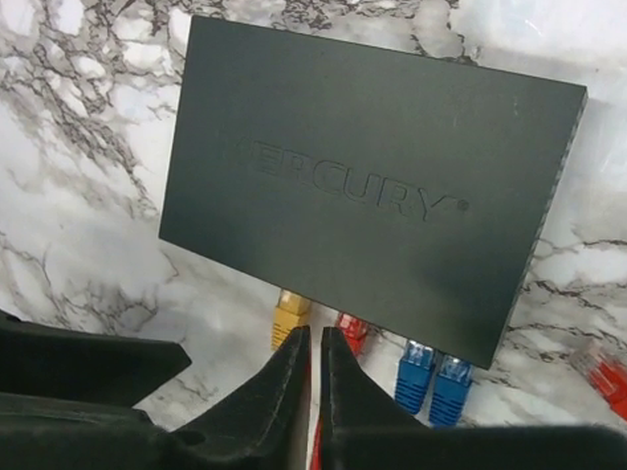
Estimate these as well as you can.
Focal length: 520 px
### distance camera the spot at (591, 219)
That's 0.181 metres.

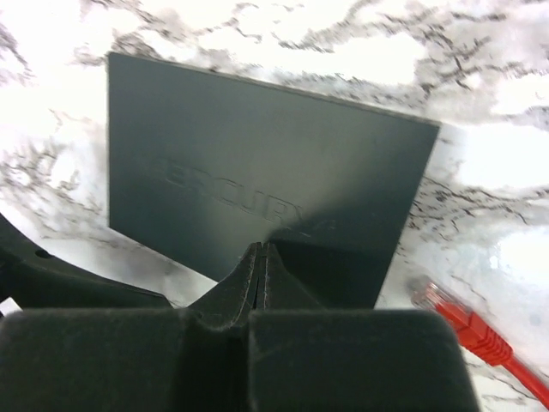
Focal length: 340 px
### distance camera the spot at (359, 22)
That's 0.134 metres.

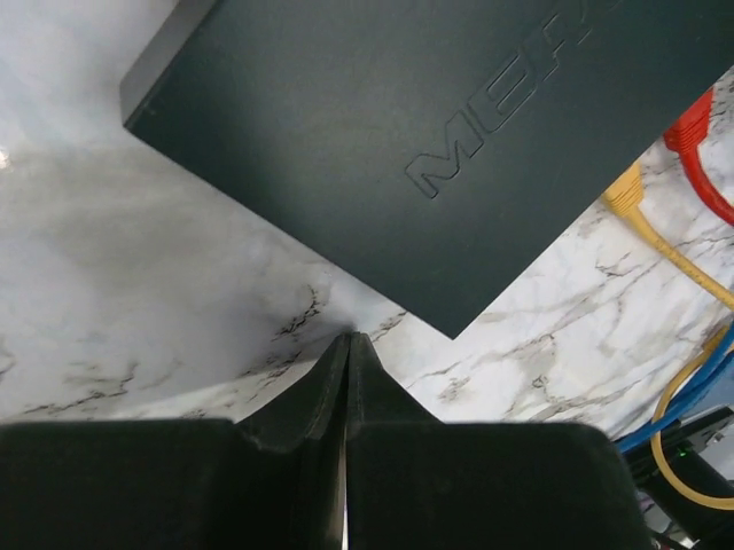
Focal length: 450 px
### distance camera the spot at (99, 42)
That's 0.077 metres.

